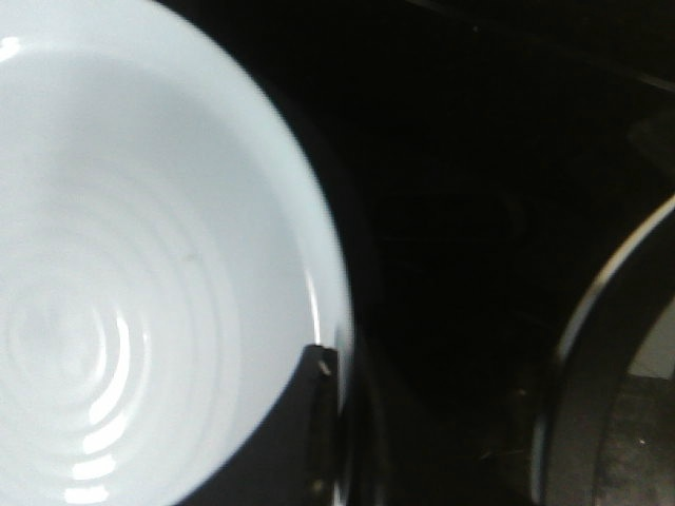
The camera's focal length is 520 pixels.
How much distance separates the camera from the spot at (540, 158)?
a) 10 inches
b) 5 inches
b)
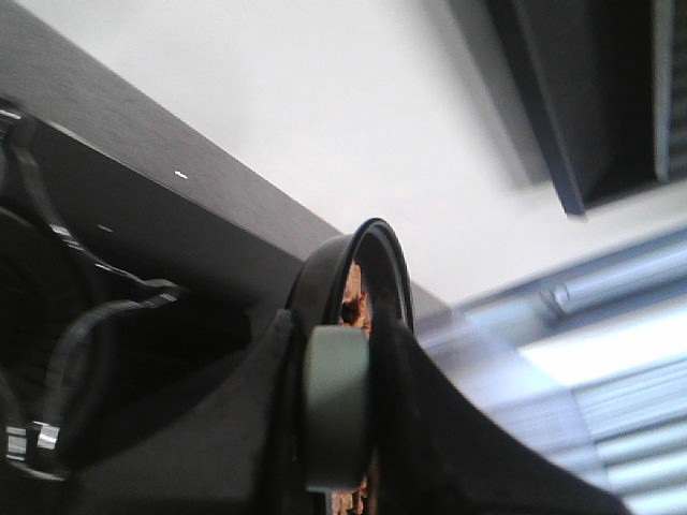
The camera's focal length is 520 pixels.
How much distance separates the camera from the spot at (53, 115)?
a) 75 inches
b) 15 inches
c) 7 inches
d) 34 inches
b)
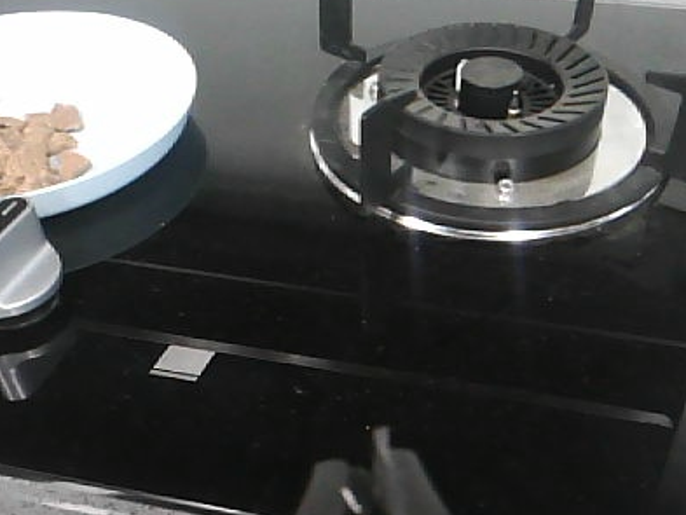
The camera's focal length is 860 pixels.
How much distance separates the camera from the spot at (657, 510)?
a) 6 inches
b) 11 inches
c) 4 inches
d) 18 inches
b)
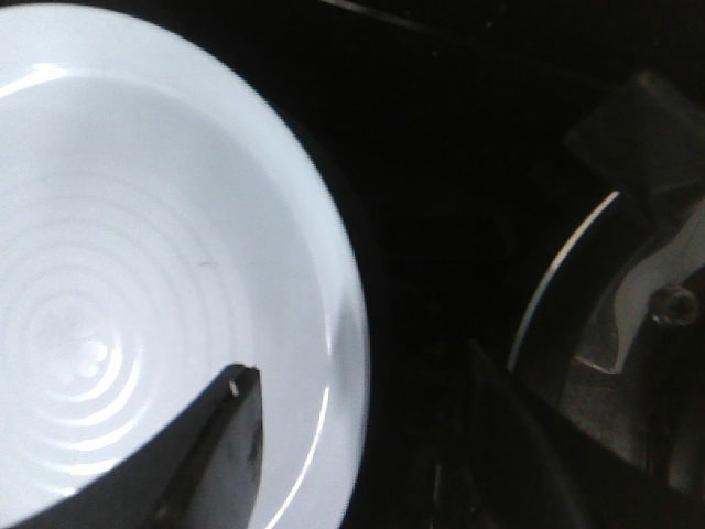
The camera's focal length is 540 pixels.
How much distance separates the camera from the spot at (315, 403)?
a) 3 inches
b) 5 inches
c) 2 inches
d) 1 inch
b)
